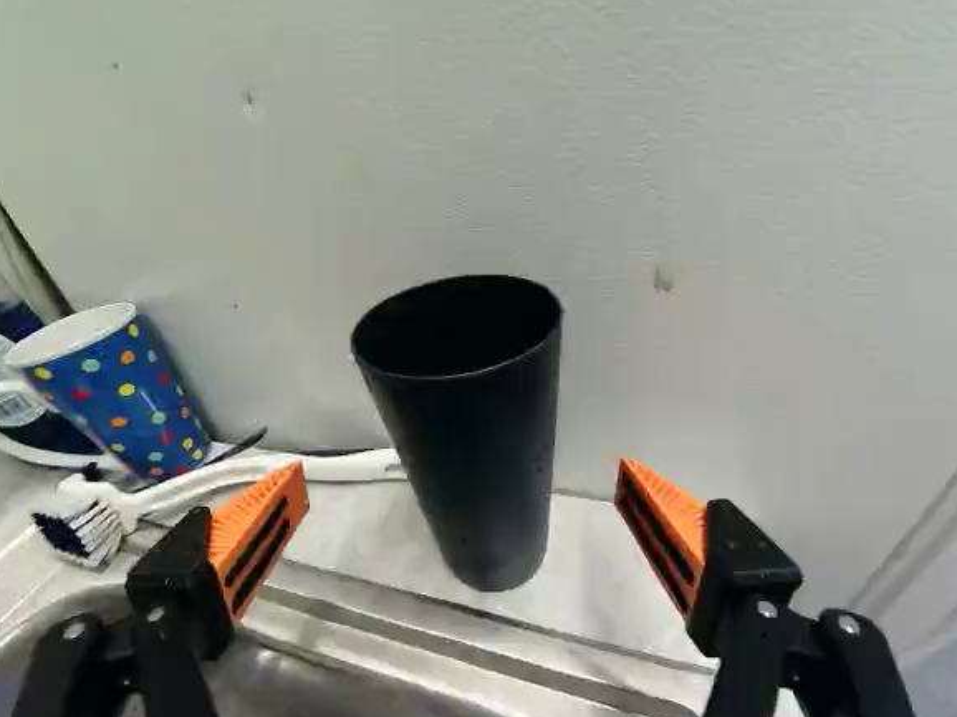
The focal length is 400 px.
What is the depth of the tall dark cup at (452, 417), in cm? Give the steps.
True size ≈ 15.9 cm
Edges: (444, 558), (460, 277)
Size in the image = √((460 − 444)² + (558 − 277)²) = 281 px
Distance from the camera = focal length × true size / size in the image = 400 × 15.9 / 281 = 22.6 cm
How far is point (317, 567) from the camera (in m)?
0.268
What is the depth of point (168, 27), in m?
0.186
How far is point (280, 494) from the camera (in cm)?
15.9
